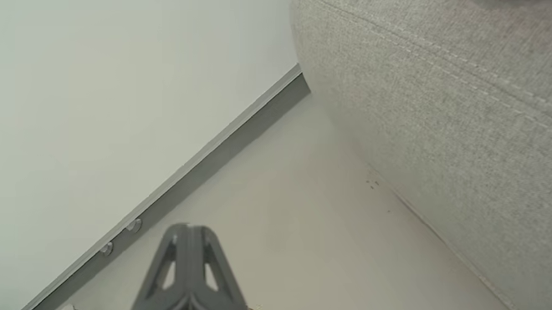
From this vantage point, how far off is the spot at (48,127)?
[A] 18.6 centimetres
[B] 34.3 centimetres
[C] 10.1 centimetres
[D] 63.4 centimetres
[D] 63.4 centimetres
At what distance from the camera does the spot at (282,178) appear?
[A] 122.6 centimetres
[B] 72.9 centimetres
[B] 72.9 centimetres
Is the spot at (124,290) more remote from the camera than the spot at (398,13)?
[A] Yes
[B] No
[A] Yes
